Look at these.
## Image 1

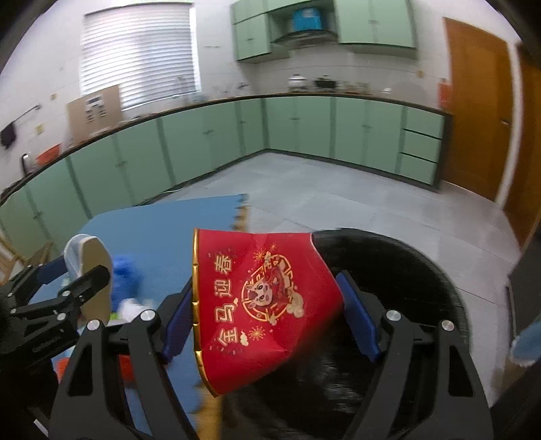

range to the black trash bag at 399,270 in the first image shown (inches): 11
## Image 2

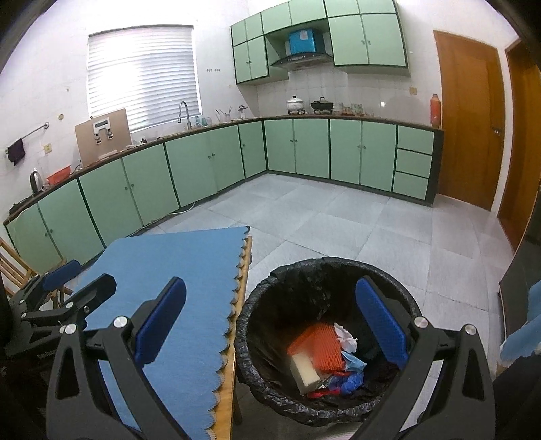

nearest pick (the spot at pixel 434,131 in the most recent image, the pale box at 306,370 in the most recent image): pale box at 306,370 in the most recent image
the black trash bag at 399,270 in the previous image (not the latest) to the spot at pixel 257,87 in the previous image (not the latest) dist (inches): 127
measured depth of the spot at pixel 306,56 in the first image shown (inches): 80
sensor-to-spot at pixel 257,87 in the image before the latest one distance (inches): 106
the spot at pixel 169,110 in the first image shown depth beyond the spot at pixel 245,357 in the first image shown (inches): 55
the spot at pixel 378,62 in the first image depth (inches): 62
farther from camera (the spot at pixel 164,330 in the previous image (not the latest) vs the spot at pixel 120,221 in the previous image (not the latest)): spot at pixel 120,221 in the previous image (not the latest)
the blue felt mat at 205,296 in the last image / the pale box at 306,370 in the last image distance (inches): 11
